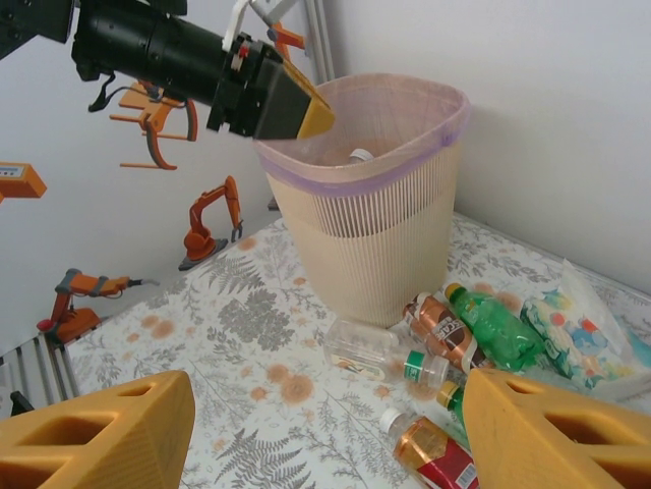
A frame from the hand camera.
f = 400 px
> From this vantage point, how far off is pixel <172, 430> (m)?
I'd estimate 0.082 metres.
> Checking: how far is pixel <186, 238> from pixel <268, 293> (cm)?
The distance is about 26.0 centimetres.
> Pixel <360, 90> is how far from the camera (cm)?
Roughly 61.6 centimetres.
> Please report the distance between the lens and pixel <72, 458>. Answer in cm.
5.8 centimetres, roughly.
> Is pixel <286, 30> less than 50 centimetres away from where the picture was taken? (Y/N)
N.
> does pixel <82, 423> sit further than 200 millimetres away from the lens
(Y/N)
N.
